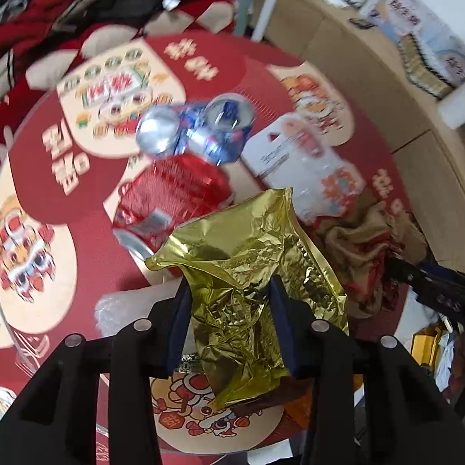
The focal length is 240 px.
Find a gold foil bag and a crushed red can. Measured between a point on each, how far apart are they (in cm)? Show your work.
Gold foil bag: pixel (228, 252), depth ~ 12.3 cm
Crushed red can: pixel (181, 188), depth ~ 19.5 cm
Gap across the image ~ 5.9 cm
Depth gap = 19.5 - 12.3 = 7.2 cm
Distance = sqrt(gap across the image**2 + depth gap**2) = sqrt(5.9**2 + 7.2**2) = 9.3 cm
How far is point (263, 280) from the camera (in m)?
0.117
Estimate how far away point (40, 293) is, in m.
0.175
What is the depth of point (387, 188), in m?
0.302
